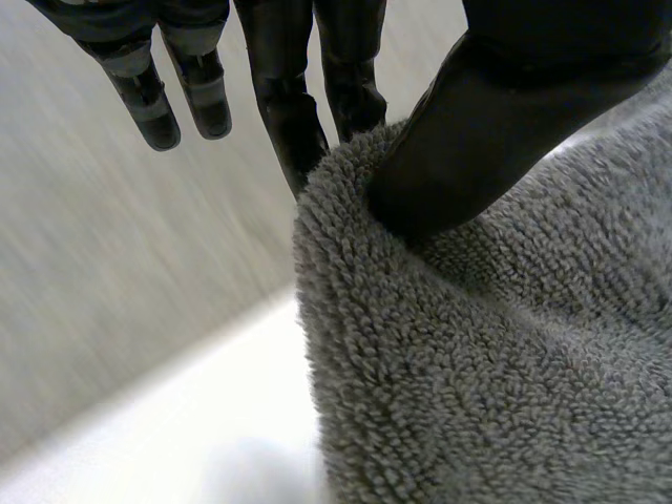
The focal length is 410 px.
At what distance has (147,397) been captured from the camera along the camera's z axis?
520 millimetres

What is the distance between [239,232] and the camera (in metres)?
0.60

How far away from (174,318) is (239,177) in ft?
0.71

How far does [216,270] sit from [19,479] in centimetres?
32.0

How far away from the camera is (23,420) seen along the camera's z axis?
0.47 metres

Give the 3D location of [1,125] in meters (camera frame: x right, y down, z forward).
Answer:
(-0.367, -0.142, 0.447)

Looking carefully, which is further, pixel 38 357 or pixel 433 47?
pixel 433 47

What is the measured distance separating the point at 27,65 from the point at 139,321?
0.32m

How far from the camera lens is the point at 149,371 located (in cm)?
53.9

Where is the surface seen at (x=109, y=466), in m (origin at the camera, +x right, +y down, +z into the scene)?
(-0.237, 0.221, 0.426)

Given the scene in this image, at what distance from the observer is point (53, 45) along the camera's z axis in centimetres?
46.7

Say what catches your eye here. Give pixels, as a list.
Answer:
- terry towel (504, 357)

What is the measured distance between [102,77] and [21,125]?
0.346 feet

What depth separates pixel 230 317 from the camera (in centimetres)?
59.4

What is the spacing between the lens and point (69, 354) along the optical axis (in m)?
0.49

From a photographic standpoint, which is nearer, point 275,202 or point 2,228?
point 2,228

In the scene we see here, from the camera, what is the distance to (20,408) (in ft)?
1.54
